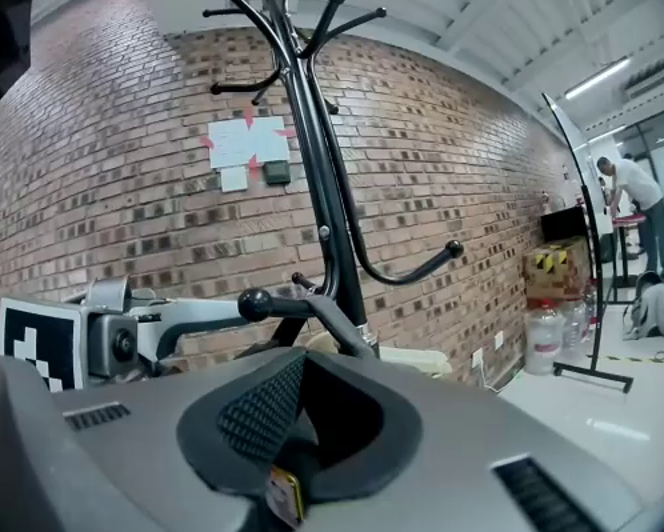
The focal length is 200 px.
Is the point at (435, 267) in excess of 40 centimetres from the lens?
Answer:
Nope.
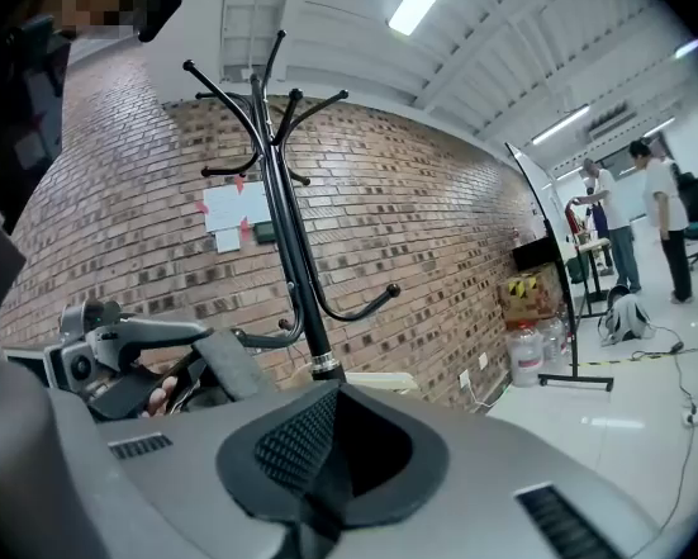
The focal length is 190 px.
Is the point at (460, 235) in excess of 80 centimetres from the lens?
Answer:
Yep.
